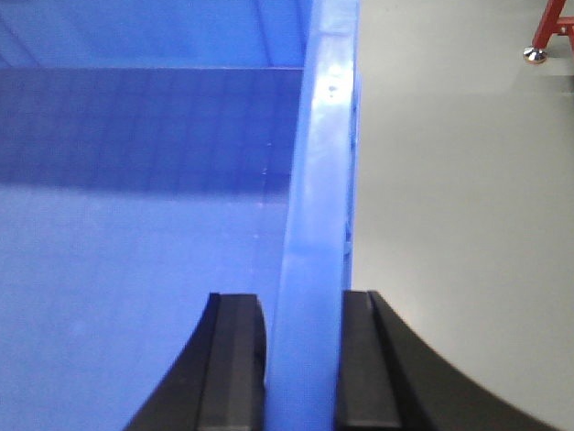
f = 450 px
Depth ordering question: the spot at <74, 84> in front of the spot at <262, 222> relative to the camera?

No

How far apart are the spot at <465, 116> and the spot at <488, 224> in real space, point to point? Measure in cm.

The distance is about 27.2 cm.

The spot at <262, 222> is how far from the spot at <352, 95>? Measure in cm.

About 13.0 cm, straight-line.

How far away does the spot at <488, 224> sit from the point where this was shot? Measure in cm.

The camera is 104.5 cm from the spot at <488, 224>.

How much distance separates the camera from the spot at <352, 95>? Measure in cm.

Estimated at 18.2 cm.

What's the distance to the spot at <465, 116> from the camera position? Measure in cm.

Roughly 110.9 cm from the viewpoint.

Guess how far the spot at <253, 128> is from the lens. Measure in cm.

31.6 cm.

what is distance of the spot at <342, 408> to the camera
Measure in cm.

Looks like 8.2 cm.

